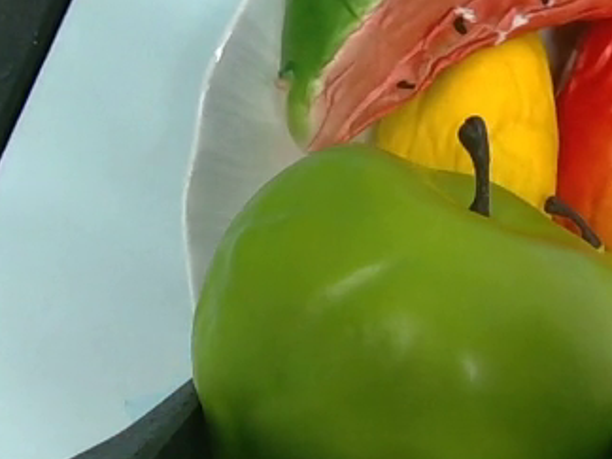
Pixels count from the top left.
Given the gripper's current pointing direction, how far ahead of the fingertips is the bowl located at (x=231, y=57) (centimeters)? Reply in plain English.
The bowl located at (x=231, y=57) is 6.7cm ahead.

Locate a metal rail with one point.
This image doesn't seem to have a metal rail in it.

